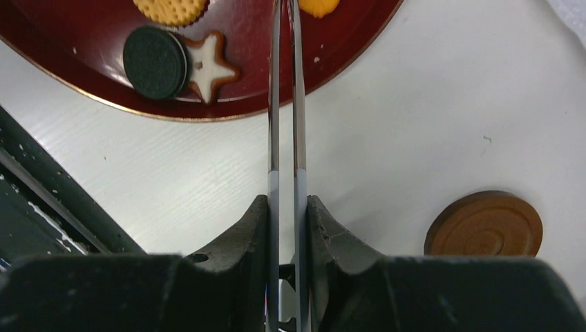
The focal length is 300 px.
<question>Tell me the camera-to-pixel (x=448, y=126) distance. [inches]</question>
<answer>9.7 inches.</answer>
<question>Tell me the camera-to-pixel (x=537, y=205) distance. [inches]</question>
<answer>11.0 inches.</answer>
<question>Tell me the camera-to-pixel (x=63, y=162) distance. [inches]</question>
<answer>9.1 inches.</answer>
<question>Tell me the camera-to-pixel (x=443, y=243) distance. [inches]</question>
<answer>10.8 inches.</answer>
